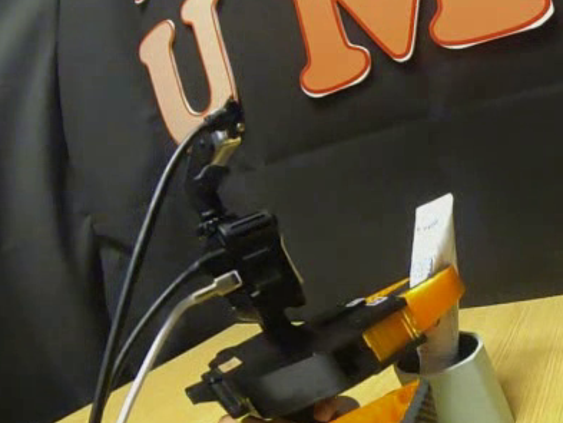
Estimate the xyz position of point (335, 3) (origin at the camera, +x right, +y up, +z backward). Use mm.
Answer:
(47, 315, -577)

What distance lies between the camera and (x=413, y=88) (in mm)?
550

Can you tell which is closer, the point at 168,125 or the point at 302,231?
the point at 302,231

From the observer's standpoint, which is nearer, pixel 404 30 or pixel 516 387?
pixel 516 387

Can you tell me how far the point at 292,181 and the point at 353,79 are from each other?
0.219 metres

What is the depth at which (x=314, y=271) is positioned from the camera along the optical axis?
80.8cm

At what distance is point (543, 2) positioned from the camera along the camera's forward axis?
40.0 cm

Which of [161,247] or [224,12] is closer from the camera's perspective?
[224,12]

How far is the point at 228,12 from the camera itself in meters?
0.713

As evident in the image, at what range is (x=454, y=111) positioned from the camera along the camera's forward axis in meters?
0.525

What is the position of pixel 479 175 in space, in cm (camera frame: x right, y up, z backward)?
(24.8, 5.2, -53.9)

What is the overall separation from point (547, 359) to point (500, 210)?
23.4 centimetres

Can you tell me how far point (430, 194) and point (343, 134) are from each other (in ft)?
0.524

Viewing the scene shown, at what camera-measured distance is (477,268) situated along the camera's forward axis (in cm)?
59.6

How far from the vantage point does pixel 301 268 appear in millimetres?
825

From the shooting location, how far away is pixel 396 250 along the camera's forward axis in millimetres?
673

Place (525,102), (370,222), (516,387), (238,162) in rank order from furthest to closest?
(238,162)
(370,222)
(525,102)
(516,387)

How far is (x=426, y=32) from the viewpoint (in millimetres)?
508

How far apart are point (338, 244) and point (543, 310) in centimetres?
34.2

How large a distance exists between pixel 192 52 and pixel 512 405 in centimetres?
78.8

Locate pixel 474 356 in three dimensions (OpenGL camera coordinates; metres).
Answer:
(0.134, -0.125, -0.307)

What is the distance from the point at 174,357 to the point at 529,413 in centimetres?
83.5

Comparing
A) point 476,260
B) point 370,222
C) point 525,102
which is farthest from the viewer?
point 370,222
